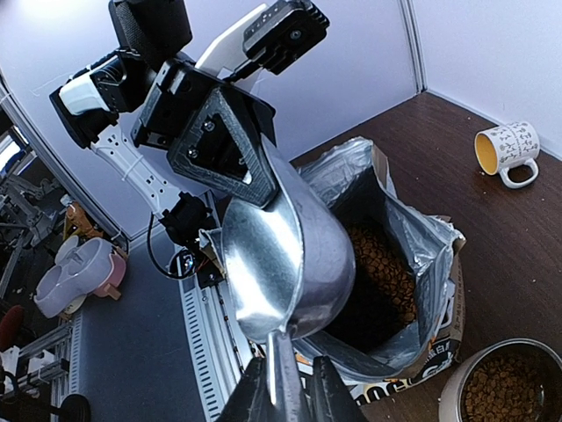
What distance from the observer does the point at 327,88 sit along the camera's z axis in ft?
2.439

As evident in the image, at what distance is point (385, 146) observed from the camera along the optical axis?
0.676m

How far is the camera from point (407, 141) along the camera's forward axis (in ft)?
2.168

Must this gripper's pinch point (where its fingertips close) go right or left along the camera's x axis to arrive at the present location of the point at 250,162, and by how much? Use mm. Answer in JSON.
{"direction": "left", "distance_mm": 21}

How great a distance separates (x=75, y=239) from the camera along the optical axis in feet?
2.518

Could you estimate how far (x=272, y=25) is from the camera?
157 millimetres

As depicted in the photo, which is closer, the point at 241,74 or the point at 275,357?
the point at 275,357

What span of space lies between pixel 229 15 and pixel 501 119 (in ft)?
2.298

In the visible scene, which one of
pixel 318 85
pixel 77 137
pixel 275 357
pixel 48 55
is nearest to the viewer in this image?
pixel 275 357

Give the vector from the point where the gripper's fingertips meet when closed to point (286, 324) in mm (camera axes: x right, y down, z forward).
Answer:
(-1, -16, 3)

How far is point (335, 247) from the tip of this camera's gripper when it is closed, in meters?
0.047

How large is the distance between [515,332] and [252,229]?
0.396 metres

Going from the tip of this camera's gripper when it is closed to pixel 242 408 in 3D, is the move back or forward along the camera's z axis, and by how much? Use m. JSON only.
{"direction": "back", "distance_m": 0.030}

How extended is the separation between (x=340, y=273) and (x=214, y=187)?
4.06 inches

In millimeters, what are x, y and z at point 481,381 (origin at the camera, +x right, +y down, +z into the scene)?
(225, 198, 250)

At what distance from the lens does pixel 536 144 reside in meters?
0.425

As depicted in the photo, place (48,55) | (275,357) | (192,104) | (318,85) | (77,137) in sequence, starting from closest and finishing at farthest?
(275,357) < (192,104) < (77,137) < (48,55) < (318,85)

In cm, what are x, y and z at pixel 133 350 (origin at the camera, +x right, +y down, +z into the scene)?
(-31.2, 28.9, 50.9)

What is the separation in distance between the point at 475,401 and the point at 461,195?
0.373 meters

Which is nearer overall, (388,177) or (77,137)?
(388,177)

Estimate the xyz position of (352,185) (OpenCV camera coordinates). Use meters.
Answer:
(0.051, -0.017, 0.222)

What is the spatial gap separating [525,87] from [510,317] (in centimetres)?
49.8

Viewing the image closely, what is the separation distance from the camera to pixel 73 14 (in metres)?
0.426

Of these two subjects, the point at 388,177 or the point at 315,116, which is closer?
the point at 388,177

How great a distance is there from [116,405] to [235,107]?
58.7 cm

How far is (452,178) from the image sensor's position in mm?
535

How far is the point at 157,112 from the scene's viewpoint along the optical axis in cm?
17.2
